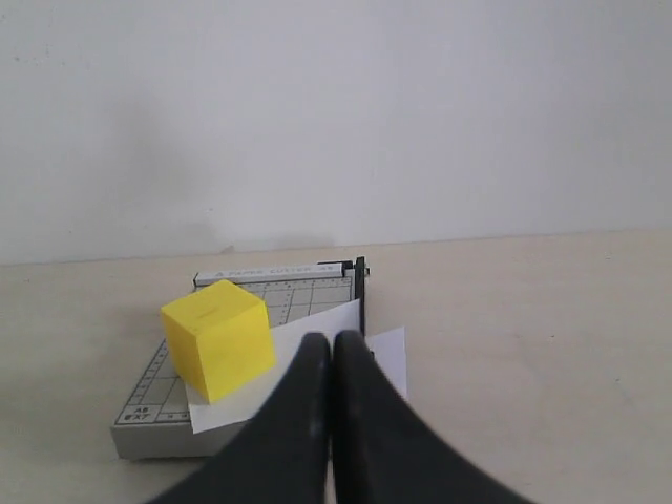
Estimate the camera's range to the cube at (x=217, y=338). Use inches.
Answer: Approximately 14.9 in.
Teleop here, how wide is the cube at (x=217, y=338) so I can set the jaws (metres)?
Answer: roughly 0.085 m
